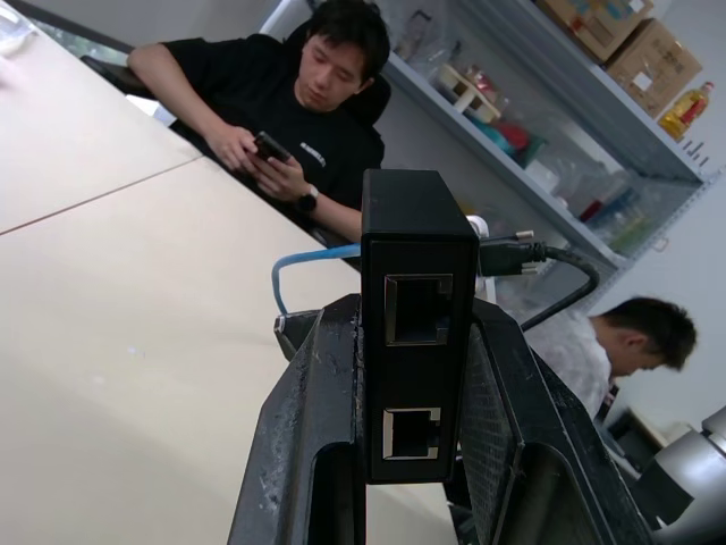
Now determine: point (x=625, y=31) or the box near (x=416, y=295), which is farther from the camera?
point (x=625, y=31)
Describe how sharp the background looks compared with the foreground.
The background is softer and blurrier than the foreground.
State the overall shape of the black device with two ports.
A rectangular block
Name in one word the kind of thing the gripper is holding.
Adapter
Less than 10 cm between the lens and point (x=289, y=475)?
yes
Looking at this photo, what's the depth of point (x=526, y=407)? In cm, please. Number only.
6.4
